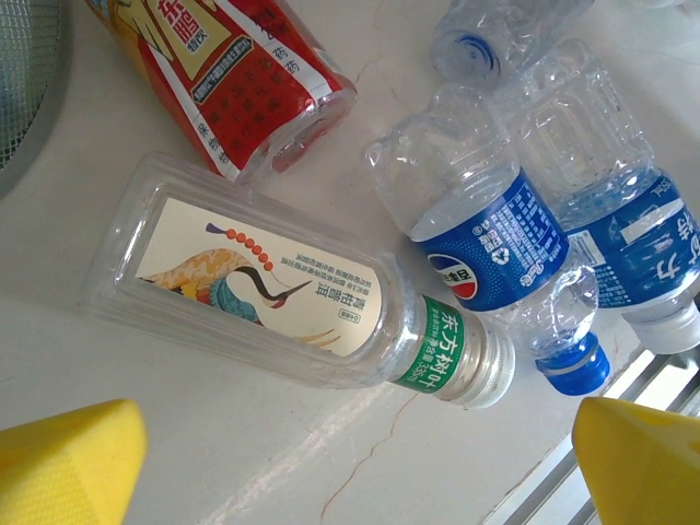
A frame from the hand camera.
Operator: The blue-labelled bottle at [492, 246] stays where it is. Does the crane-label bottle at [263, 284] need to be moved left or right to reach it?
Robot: right
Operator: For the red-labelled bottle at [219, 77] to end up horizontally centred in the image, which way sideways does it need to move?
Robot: right
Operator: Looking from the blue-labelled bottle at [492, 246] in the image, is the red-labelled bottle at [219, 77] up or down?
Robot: up
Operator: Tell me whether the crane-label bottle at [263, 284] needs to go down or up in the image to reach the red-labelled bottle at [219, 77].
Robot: up
